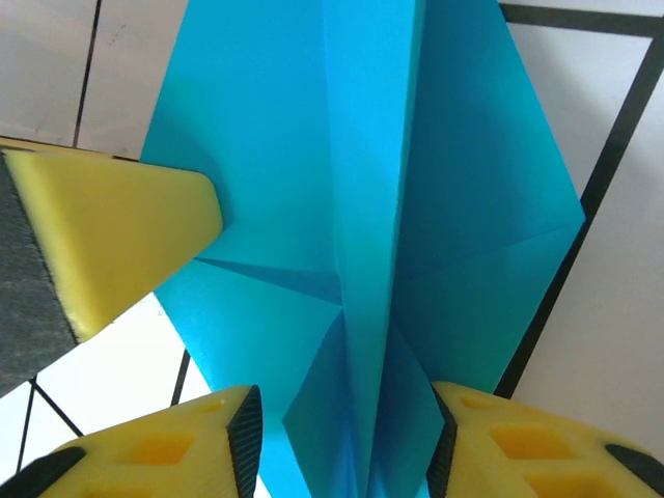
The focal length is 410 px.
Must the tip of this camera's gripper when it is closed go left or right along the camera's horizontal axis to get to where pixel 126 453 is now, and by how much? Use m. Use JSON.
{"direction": "left", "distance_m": 0.035}

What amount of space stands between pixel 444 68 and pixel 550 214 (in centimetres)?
3.7

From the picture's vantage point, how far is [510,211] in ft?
0.28

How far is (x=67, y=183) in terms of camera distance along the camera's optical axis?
0.223ft

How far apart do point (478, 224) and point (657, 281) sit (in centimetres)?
3.7

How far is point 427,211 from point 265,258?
41 millimetres

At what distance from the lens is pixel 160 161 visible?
0.325 ft

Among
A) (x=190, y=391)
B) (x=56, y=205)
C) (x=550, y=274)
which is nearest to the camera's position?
(x=56, y=205)

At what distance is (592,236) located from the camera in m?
0.09

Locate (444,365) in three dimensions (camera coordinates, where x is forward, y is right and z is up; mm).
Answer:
(95, 26, -26)

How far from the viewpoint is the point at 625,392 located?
0.09 meters

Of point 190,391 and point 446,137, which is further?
point 190,391

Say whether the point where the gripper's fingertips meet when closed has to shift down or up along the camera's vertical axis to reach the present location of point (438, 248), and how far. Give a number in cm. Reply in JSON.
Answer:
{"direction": "up", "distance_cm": 3.5}

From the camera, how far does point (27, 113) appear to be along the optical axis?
0.682 feet

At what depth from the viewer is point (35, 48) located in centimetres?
20.1

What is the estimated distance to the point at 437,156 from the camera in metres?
0.09

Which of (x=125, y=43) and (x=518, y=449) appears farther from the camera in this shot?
(x=125, y=43)

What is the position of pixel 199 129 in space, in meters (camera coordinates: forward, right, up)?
(0.094, -0.031, 0.029)

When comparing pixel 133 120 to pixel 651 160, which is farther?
pixel 133 120

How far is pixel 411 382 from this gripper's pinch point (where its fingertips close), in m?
0.02

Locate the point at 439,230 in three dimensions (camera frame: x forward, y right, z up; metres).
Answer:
(0.089, 0.023, 0.005)

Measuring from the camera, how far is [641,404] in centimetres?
8.4

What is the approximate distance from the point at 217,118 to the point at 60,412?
189mm

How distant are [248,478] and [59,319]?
4.9 cm

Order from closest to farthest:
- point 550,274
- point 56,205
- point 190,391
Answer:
point 56,205
point 550,274
point 190,391

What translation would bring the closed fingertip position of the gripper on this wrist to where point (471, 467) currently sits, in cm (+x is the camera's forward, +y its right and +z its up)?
(-3.0, 1.9, 0.1)

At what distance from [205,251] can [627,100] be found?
10.0 cm
